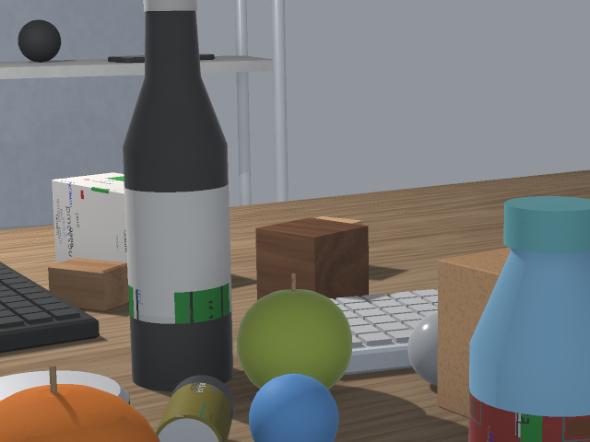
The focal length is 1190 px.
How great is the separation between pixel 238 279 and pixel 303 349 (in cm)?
33.6

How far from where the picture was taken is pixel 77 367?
0.730m

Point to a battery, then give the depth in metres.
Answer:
(197, 412), 0.546 metres

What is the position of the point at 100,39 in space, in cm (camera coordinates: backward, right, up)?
(-540.4, -87.9, 82.5)

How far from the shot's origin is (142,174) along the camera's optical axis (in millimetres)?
663

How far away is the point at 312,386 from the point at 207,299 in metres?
0.137

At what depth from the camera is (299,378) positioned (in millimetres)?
561

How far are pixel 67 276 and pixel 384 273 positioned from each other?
0.263 meters

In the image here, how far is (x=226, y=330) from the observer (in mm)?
692

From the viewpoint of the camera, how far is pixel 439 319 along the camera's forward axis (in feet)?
2.090

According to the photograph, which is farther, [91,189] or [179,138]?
[91,189]

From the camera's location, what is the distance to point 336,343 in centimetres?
64.4

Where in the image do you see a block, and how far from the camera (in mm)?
(90, 284), 865 mm

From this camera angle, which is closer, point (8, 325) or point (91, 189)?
point (8, 325)

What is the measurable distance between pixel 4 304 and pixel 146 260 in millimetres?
200

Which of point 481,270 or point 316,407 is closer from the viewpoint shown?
point 316,407

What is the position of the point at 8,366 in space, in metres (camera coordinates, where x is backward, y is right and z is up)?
(-0.736, -0.177, -0.090)

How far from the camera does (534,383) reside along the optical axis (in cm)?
36.0

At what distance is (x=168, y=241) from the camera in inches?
26.17
